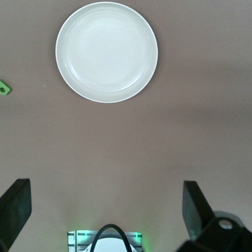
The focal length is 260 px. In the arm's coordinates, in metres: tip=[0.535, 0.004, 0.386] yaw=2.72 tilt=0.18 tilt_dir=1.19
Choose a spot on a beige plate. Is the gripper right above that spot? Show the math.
Beige plate: at (106, 51)
Spot straight below the gripper: (117, 66)
Error right in the picture: about -0.023 m
Error up in the picture: about 0.031 m
Picture right, in the arm's axes = (cos(yaw), sin(yaw)) = (cos(2.72), sin(2.72)) = (-0.912, 0.409)
Picture up, in the arm's axes = (-sin(yaw), cos(yaw)) = (-0.409, -0.912)
Move = error right * picture right + error up * picture up = -0.023 * (-0.912, 0.409) + 0.031 * (-0.409, -0.912) = (0.008, -0.038) m
Goal = tip + move = (0.535, 0.004) + (0.008, -0.038) = (0.543, -0.034) m
Distance to move = sqrt(0.008^2 + (-0.038)^2) = 0.039 m
Lined up (within 0.02 m)? 0.039 >= 0.02, so no
